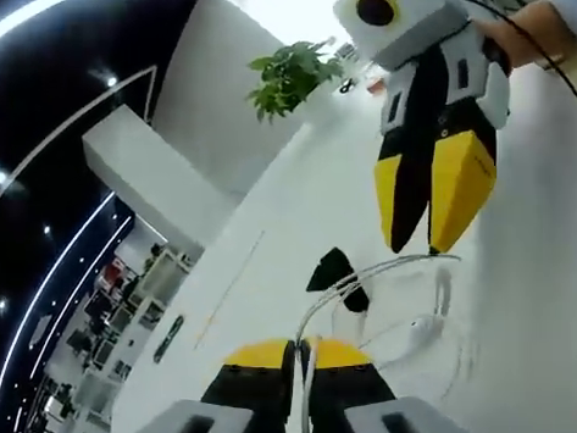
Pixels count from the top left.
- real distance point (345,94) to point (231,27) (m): 1.72
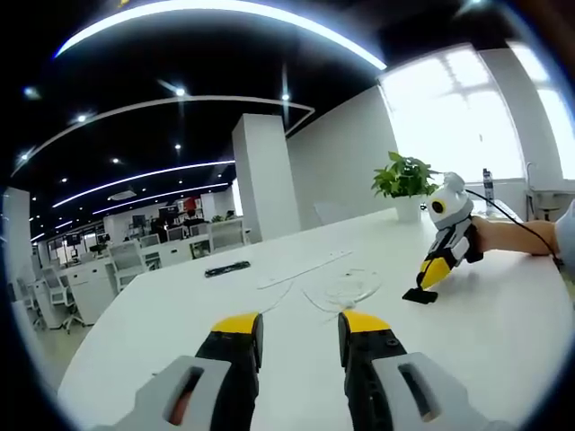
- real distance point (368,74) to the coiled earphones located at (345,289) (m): 3.05
